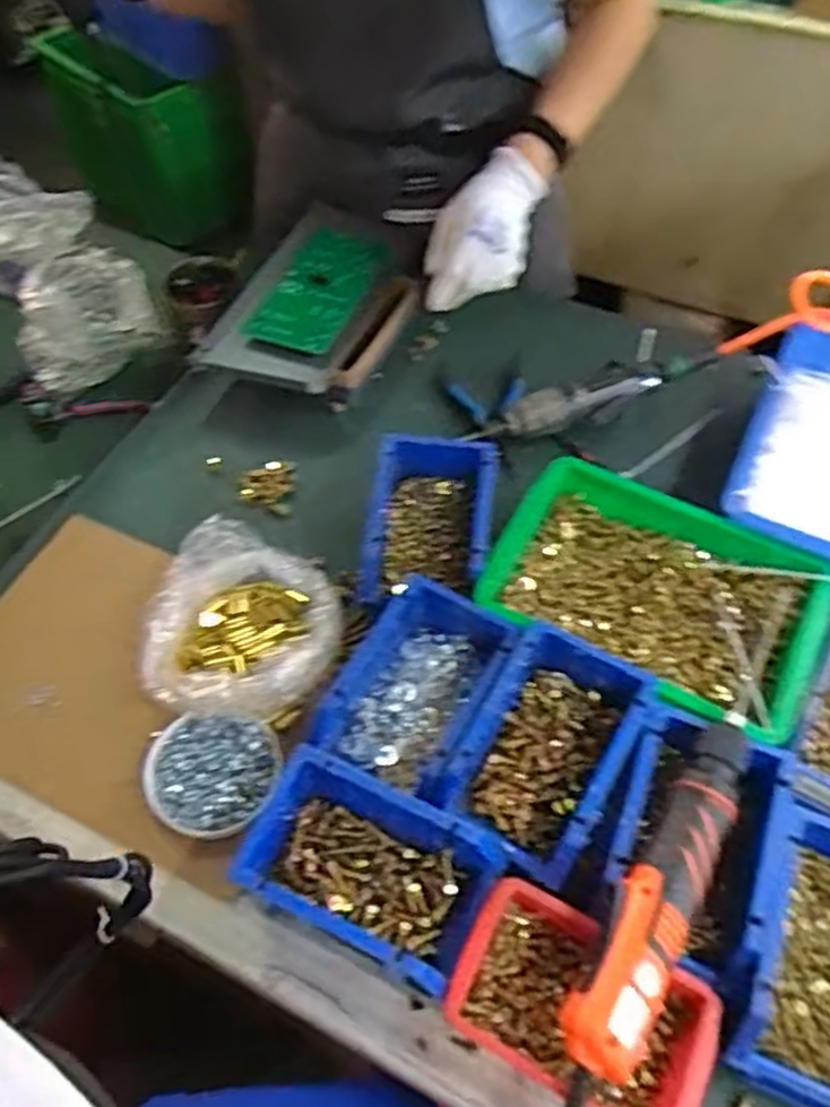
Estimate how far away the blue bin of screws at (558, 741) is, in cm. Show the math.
Edge pixels: (617, 660), (511, 862)
Physical size ≈ 16.5 cm
Apparent size = √((617 - 511)² + (862 - 660)²) = 228 px
Focal length ≈ 840 px
Depth = focal length × physical size / apparent size = 840 × 16.5 / 228 = 60.8 cm
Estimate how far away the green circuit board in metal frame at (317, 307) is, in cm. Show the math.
Edge pixels: (379, 227), (262, 383)
Physical size ≈ 21.3 cm
Apparent size = √((379 - 262)² + (383 - 227)²) = 195 px
Depth = focal length × physical size / apparent size = 840 × 21.3 / 195 = 91.8 cm
